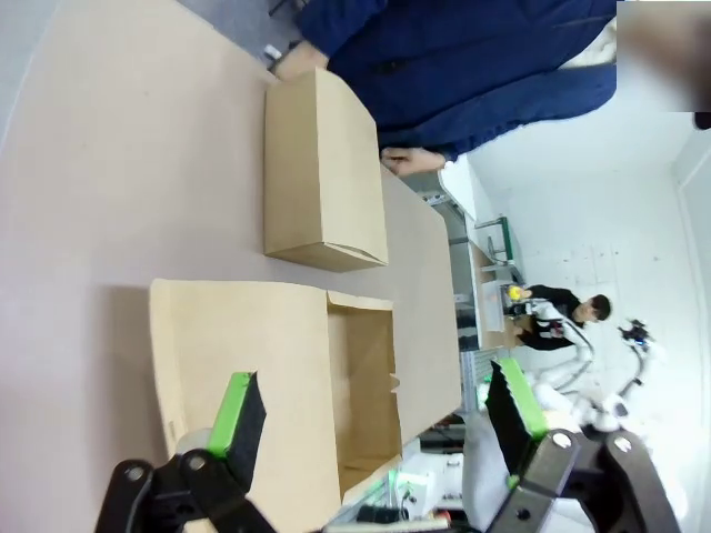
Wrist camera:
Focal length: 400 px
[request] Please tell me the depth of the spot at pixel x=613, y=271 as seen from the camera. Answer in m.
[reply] Depth: 3.023 meters.
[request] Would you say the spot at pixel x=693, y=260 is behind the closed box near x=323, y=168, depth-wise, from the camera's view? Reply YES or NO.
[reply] YES
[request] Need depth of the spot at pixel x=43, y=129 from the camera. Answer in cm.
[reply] About 24.4 centimeters.
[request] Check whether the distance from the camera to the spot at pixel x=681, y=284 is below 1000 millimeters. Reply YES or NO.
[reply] NO
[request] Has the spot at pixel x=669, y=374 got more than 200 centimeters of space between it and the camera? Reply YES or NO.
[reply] YES
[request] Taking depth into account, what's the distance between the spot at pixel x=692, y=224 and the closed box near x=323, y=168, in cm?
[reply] Around 371.4 centimeters.
